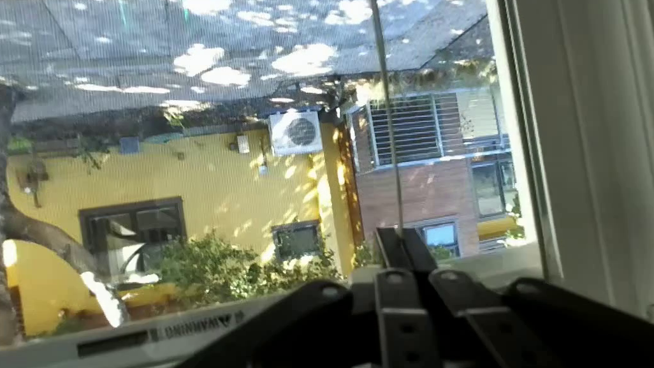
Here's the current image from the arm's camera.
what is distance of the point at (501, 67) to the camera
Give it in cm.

Somewhere near 38 cm.

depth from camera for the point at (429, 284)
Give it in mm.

It's about 128 mm away.

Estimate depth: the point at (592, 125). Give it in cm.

About 35 cm from the camera.

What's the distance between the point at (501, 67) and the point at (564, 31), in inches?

Looks like 2 in.

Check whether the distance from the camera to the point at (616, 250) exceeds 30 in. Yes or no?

no

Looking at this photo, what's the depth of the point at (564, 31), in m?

0.35 m.

